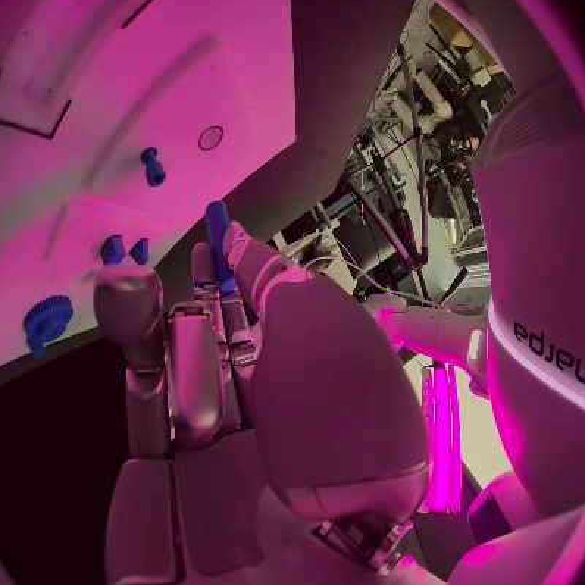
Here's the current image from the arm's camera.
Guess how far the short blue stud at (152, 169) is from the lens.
10.0 cm

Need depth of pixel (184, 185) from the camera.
16.1 cm

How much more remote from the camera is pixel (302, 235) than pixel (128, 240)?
153.5 cm

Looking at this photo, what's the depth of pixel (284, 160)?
26.6 cm

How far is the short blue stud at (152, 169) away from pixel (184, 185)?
6.4 cm

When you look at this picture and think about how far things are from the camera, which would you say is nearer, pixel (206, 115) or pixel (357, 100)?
Pixel (206, 115)

